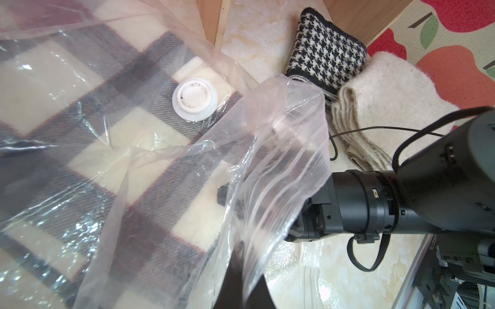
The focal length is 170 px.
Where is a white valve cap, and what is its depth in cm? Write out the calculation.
Pixel: (195, 99)
Edge pixels: (172, 99), (217, 99)
Size in the image = 217 - 172 = 45 px
True size ~ 5.2 cm
Distance from the camera = focal length * true size / size in the image = 170 * 5.2 / 45 = 19.6 cm
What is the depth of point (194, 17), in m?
0.34
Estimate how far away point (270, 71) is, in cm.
35.7
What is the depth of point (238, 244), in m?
0.09
